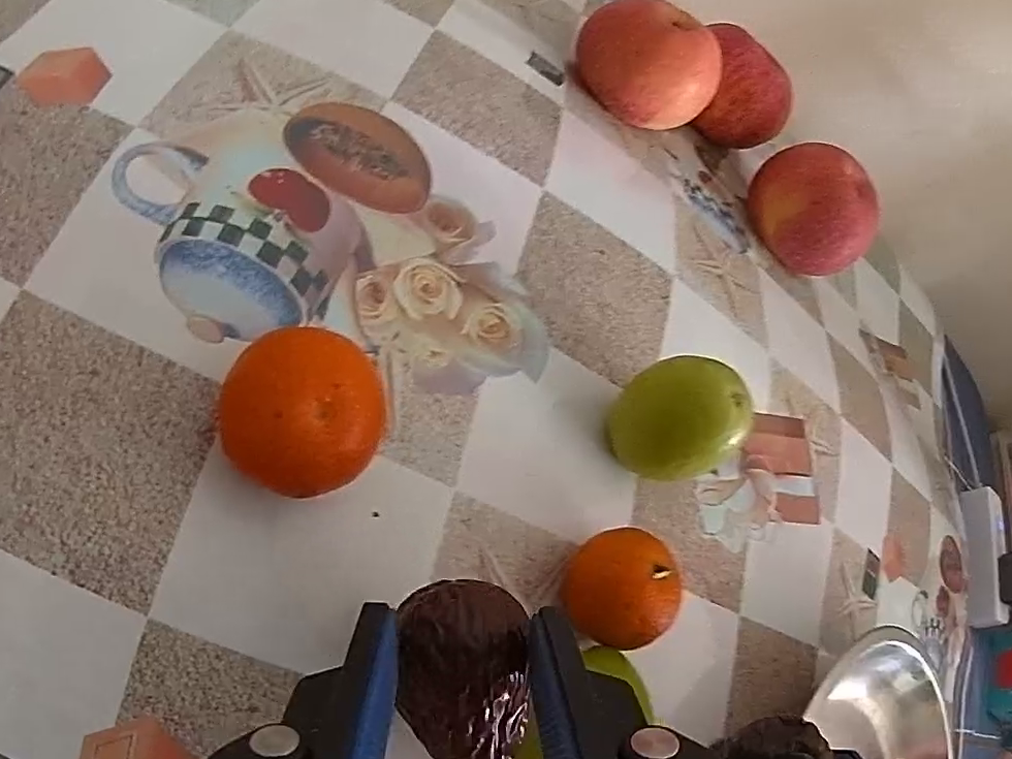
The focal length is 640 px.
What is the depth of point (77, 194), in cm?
14.4
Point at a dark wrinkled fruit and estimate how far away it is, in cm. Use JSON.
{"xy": [465, 699], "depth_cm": 12.0}
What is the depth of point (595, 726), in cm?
8.2
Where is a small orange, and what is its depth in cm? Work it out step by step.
Pixel: (304, 410)
Edges: (263, 486), (342, 336)
Apparent size = √((342 - 263)² + (486 - 336)²) = 170 px
Physical size ≈ 3.8 cm
Distance from the camera = focal length × physical size / apparent size = 640 × 3.8 / 170 = 14.3 cm
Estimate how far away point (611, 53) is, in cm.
24.5
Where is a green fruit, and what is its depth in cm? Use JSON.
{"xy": [683, 414], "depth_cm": 18.0}
